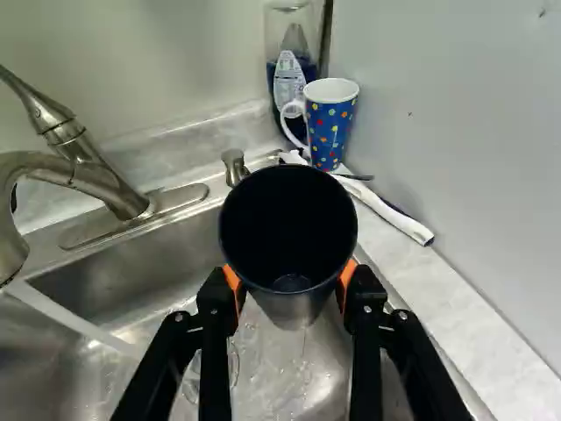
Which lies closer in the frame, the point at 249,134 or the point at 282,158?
the point at 282,158

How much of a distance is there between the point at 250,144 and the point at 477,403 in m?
0.532

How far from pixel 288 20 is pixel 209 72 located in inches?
6.25

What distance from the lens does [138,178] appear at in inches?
16.50

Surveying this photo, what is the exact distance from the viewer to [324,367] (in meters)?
0.395

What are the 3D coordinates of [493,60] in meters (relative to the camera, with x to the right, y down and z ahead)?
(0.183, -0.143, 0.178)

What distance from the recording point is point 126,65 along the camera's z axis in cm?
31.6

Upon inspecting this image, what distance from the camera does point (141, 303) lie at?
0.447m

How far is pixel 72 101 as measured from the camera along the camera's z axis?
0.314 m

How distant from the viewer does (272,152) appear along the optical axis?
48.6cm

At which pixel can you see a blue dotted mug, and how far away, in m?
[331,122], 0.338 m

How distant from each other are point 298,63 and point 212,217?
11.97 inches

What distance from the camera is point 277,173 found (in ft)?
0.488

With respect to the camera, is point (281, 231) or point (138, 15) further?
point (138, 15)

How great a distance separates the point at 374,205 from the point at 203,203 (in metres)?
0.306

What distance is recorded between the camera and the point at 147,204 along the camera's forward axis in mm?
376

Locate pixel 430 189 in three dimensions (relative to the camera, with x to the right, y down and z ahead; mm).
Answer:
(195, -41, 285)
